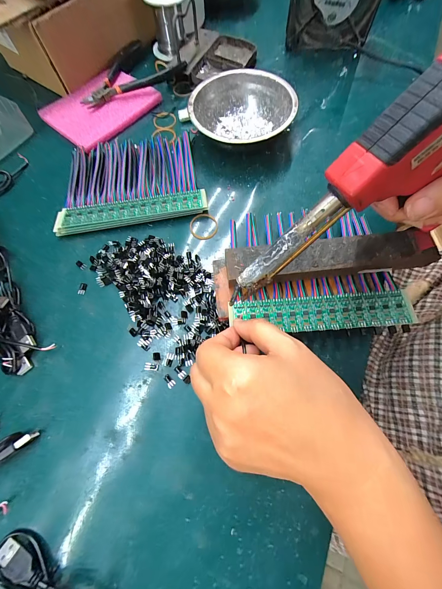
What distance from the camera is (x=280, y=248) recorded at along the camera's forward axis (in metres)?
0.168

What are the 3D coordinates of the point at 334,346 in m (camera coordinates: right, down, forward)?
(0.106, 0.048, 0.231)

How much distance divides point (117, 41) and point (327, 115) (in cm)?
35.0

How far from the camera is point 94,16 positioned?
0.339 meters

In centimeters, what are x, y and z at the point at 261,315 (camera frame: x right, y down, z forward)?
(3.7, 1.9, 22.6)

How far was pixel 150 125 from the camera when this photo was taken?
350mm

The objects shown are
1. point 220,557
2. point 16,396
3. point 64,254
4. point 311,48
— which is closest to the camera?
point 220,557

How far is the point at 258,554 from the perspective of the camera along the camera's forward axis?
18.1 cm

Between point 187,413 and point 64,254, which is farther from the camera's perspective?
point 64,254

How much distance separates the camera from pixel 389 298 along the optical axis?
22.7 centimetres

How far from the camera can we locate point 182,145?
1.074 feet

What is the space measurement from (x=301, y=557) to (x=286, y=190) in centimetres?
33.4

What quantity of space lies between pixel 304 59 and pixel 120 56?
0.290 meters

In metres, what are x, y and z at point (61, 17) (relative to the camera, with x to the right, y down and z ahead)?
(-0.200, -0.348, 0.311)

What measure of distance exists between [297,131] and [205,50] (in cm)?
20.0

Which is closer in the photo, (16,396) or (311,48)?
(16,396)

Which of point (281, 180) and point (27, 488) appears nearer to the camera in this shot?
point (27, 488)

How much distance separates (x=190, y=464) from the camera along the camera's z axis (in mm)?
203

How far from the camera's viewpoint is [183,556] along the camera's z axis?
18.1 cm

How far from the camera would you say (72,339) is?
240mm

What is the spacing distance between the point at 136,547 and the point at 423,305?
37.7 centimetres

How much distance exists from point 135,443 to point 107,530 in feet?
0.196

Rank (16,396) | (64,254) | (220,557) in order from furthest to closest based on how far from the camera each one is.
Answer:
(64,254) > (16,396) > (220,557)
